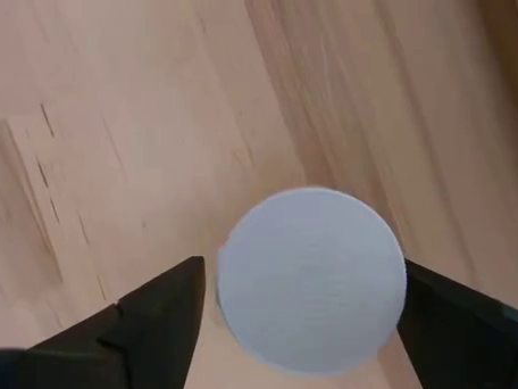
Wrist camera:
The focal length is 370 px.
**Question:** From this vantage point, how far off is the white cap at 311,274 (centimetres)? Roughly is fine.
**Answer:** About 9 centimetres.

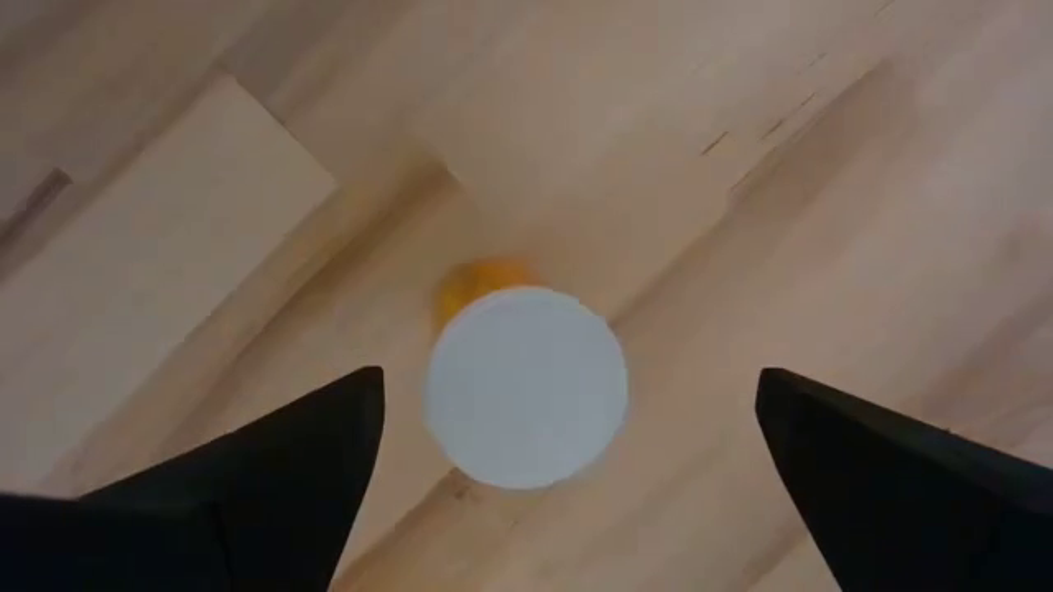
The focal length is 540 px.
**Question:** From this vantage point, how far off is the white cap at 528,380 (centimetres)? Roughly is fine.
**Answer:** About 11 centimetres.

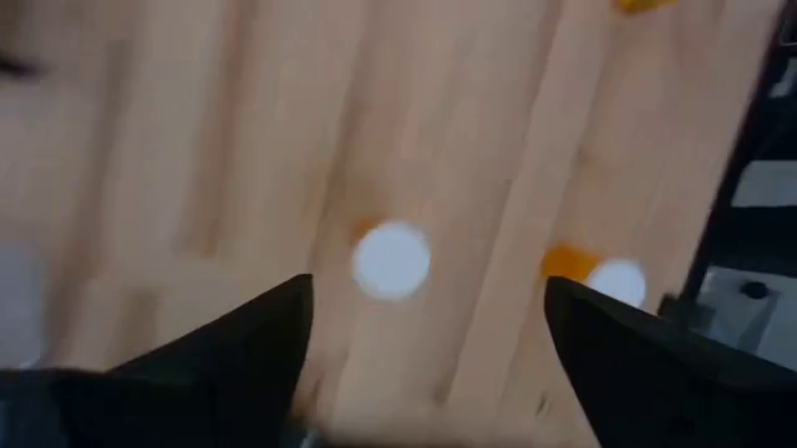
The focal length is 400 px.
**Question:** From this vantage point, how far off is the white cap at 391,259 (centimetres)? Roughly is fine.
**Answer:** About 24 centimetres.

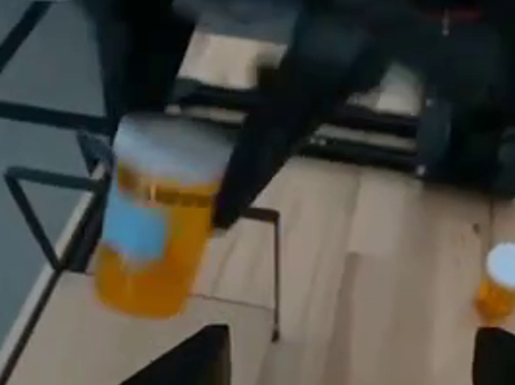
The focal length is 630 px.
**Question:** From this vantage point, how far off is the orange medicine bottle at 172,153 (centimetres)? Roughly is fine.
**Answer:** About 21 centimetres.

